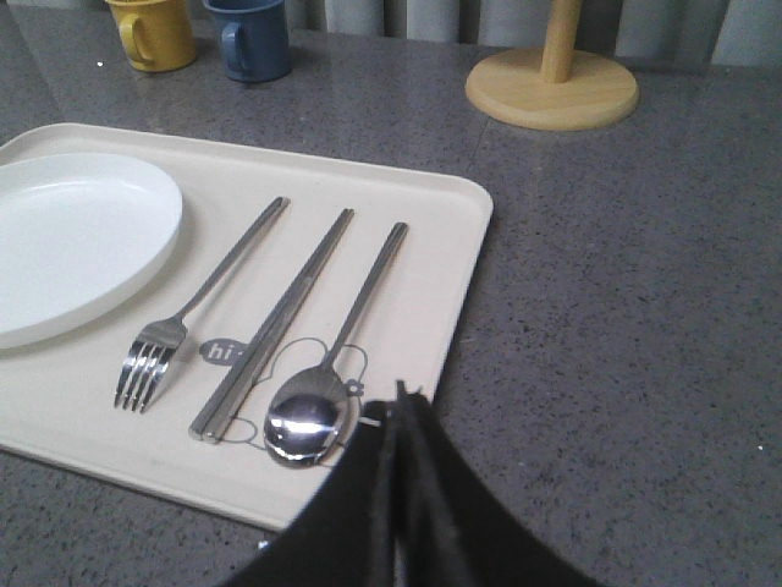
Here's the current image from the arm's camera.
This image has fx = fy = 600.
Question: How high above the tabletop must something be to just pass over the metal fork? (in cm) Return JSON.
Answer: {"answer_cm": 1.6}

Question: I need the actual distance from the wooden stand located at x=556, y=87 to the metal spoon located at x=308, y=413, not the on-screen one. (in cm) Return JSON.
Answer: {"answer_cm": 38.9}

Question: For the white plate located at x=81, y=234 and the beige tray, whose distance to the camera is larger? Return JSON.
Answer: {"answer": "white plate"}

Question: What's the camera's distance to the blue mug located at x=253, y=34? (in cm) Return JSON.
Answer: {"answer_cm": 55.1}

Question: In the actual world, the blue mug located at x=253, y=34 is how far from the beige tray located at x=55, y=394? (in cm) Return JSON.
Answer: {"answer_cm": 37.8}

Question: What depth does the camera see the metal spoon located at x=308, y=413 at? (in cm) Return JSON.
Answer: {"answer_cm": 27.8}

